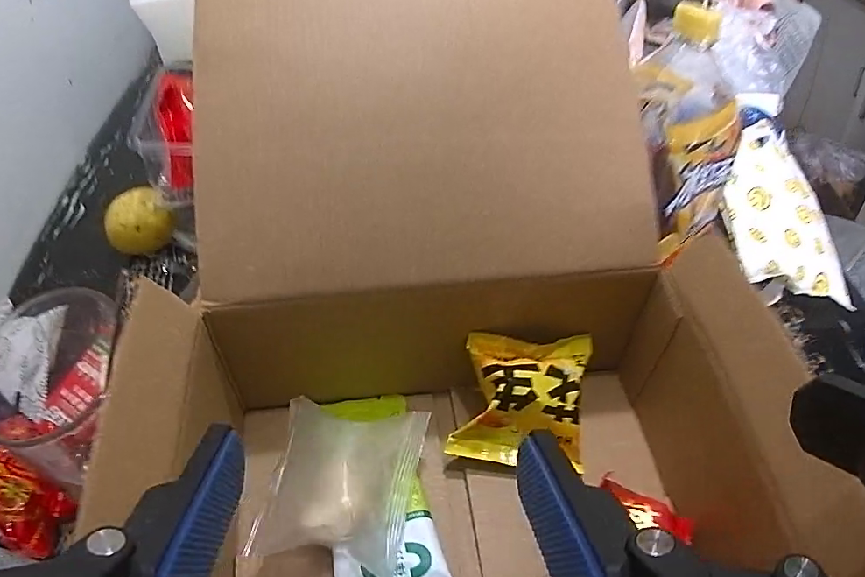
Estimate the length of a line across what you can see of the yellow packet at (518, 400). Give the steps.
True size ≈ 6.4 cm
Endpoints: (513, 463), (523, 340)
Size in pixels = √((523 - 513)² + (463 - 340)²) = 123 px
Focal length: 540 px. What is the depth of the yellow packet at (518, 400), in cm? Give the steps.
Depth = focal length · true size / size in pixels = 540 · 6.4 / 123 = 28.1 cm
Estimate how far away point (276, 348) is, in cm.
26.7
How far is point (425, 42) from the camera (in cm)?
24.3
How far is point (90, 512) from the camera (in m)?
0.144
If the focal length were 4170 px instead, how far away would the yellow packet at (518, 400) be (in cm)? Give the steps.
Depth = focal length · true size / size in pixels = 4170 · 6.4 / 123 = 217.0 cm
